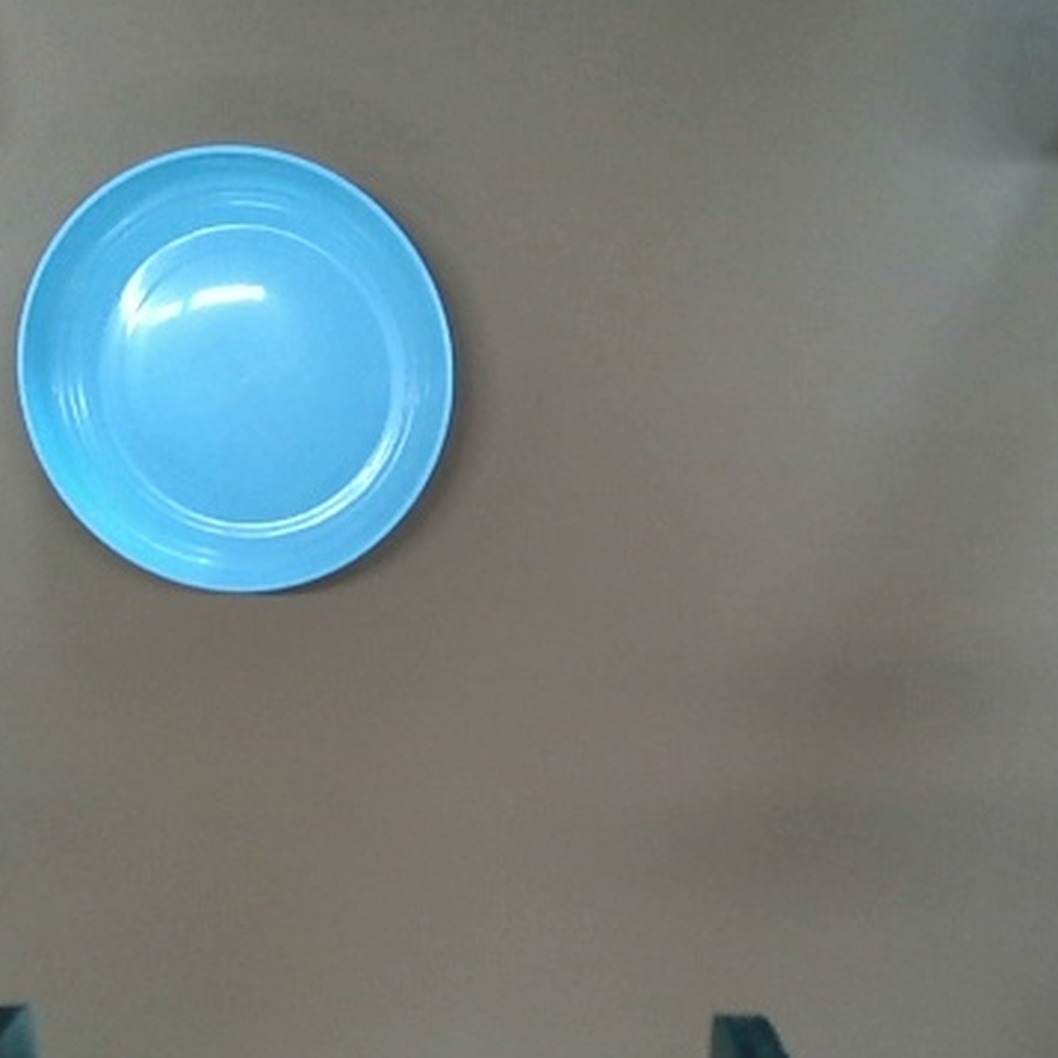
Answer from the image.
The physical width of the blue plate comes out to twenty centimetres.
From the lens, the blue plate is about fifty-four centimetres away.
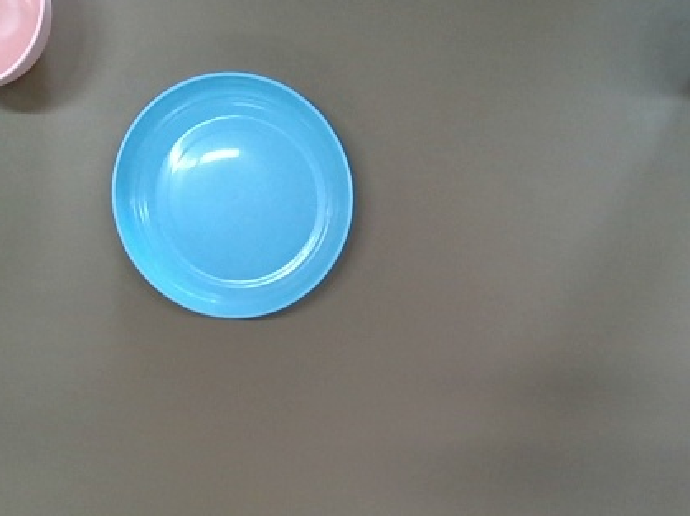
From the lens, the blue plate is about fifty-four centimetres away.
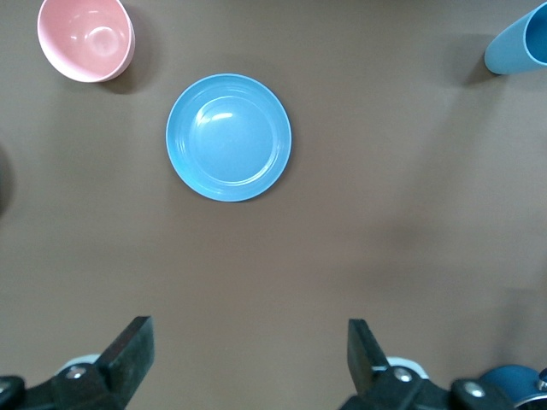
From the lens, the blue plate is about fifty-four centimetres away.
